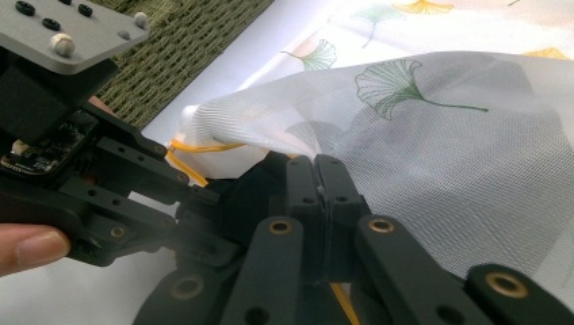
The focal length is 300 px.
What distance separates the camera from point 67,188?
0.384 ft

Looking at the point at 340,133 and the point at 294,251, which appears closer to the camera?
the point at 294,251

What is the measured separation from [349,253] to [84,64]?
10.0cm

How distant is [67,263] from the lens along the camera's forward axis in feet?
0.871

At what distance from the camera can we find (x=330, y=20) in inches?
12.51

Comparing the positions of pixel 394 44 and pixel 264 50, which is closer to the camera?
pixel 394 44

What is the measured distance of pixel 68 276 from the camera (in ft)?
0.845

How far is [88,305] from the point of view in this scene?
9.32 inches

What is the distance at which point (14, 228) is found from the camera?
10.7 cm

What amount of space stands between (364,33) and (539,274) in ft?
0.789

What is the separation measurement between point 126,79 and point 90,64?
22.4cm

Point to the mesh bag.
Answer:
(440, 136)

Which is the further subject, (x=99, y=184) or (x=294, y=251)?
(x=99, y=184)

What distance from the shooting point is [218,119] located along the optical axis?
0.199 meters

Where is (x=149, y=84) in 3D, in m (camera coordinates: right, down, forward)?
(-0.144, -0.082, 0.309)

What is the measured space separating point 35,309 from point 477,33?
44.9 centimetres

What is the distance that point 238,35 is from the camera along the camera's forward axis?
1.180 feet

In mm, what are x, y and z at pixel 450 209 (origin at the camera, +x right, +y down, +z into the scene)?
(97, 28, 174)
